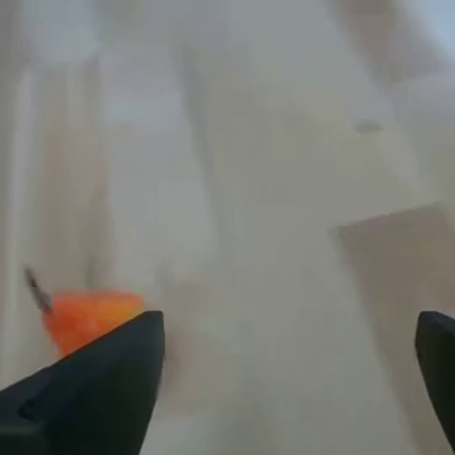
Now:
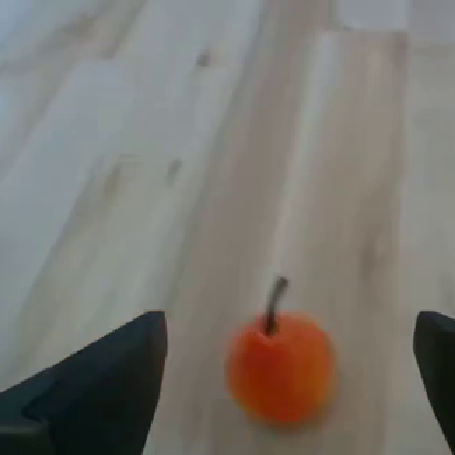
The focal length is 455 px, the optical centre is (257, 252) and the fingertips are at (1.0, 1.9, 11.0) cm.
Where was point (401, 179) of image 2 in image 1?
[108, 182]
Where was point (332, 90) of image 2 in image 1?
[39, 124]
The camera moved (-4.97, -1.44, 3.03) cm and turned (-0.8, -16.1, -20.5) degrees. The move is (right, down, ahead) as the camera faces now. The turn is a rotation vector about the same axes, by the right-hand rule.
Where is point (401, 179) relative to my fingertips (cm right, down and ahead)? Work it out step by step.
Match in image 1: (108, 182)
Lens distortion: small
With the camera's turn undone = (108, 182) rotated by (0.8, 16.1, 20.5) degrees = (271, 155)
Parallax in x = 271 - 401 = -130 px
Pixels from centre = 271 - 257 = 14 px
Depth = (focal length * move right - pixels from centre * move ahead) / parallax = (455 * (-4.97) - 14 * 3.03) / (-130) = (-2261.35 - 42.42) / (-130) = -2303.77 / (-130) = 17.7 cm
Right of the camera = (x - centre x) * depth / focal length = (401 - 257) * 17.7 / 455 = 5.6 cm
Down from the camera = (y - centre y) * depth / focal length = (179 - 252) * 17.7 / 455 = -2.8 cm
Offset = (right, down, depth) - fingertips = (5.6, -2.8, 17.7) - (1.0, 1.9, 11.0) = (4.6, -4.7, 6.7) cm
Between the fingers? no
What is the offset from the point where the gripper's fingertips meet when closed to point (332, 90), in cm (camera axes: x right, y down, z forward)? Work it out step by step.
Match in image 1: (39, 124)
Lens distortion: small
With the camera's turn undone = (39, 124) rotated by (0.8, 16.1, 20.5) degrees = (232, 85)
Parallax in x = 232 - 332 = -100 px
Pixels from centre = 232 - 257 = -25 px
Depth = (focal length * move right - pixels from centre * move ahead) / parallax = (455 * (-4.97) - (-25) * 3.03) / (-100) = (-2261.35 - (-75.75)) / (-100) = -2185.6 / (-100) = 21.9 cm
Right of the camera = (x - centre x) * depth / focal length = (332 - 257) * 21.9 / 455 = 3.6 cm
Down from the camera = (y - centre y) * depth / focal length = (90 - 252) * 21.9 / 455 = -7.8 cm
Offset = (right, down, depth) - fingertips = (3.6, -7.8, 21.9) - (1.0, 1.9, 11.0) = (2.6, -9.7, 10.9) cm
Between the fingers? no
